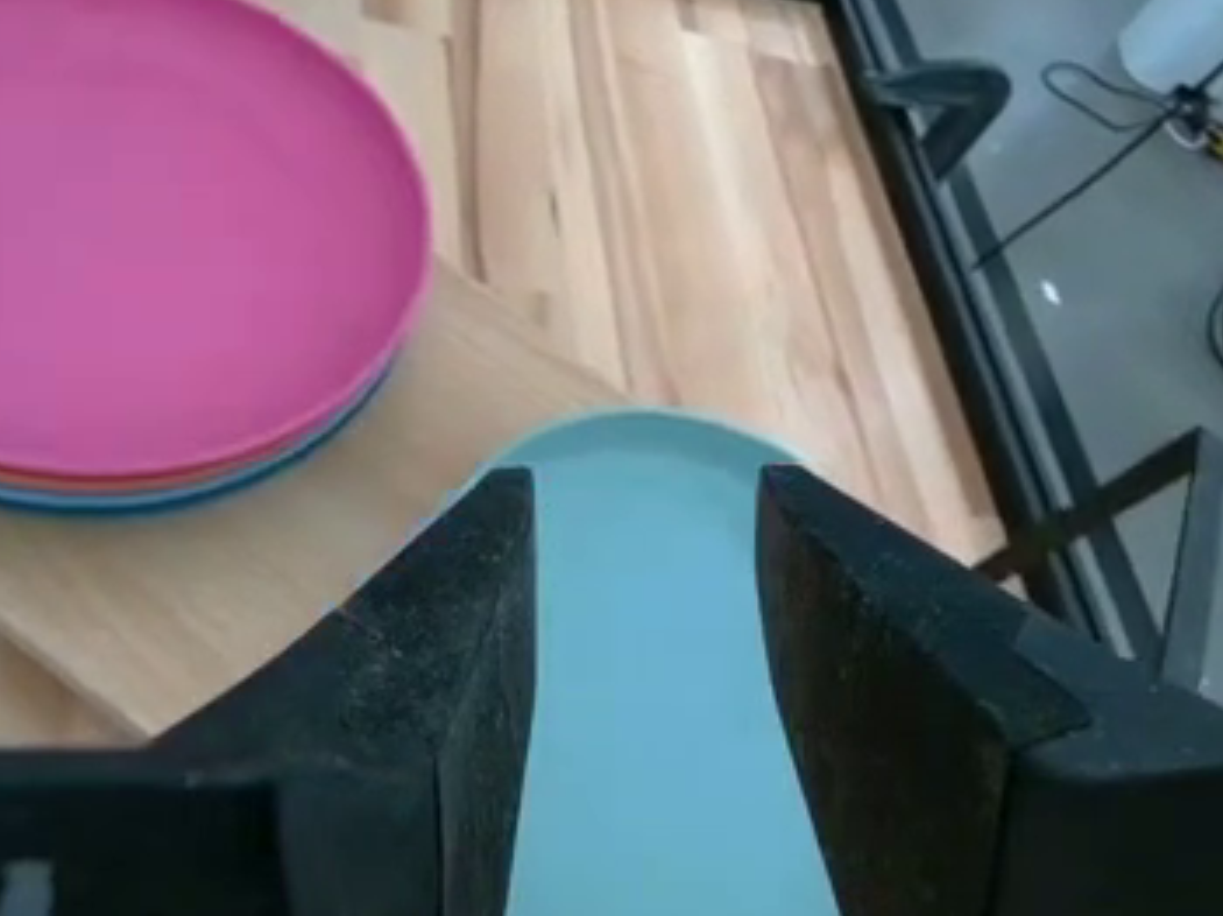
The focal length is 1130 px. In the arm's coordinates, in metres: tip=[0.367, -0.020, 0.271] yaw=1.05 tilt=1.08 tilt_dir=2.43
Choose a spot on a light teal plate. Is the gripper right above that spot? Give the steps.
Light teal plate: at (630, 624)
Where the gripper would land: below the image
Error right in the image ≈ 0.093 m
Error up in the image ≈ 0.095 m
Image right, in the arm's axes = (cos(yaw), sin(yaw)) = (cos(1.05), sin(1.05)) = (0.498, 0.867)
Image up, in the arm's axes = (-sin(yaw), cos(yaw)) = (-0.867, 0.498)
Move = error right × image right + error up × image up = 0.093 × (0.498, 0.867) + 0.095 × (-0.867, 0.498) = (-0.036, 0.128) m
Target = tip + move = (0.367, -0.020) + (-0.036, 0.128) = (0.331, 0.108) m
Length of the move = √((-0.036)² + 0.128²) = 0.133 m
Lined up (within 0.02 m)? 0.133 ≥ 0.02, so no
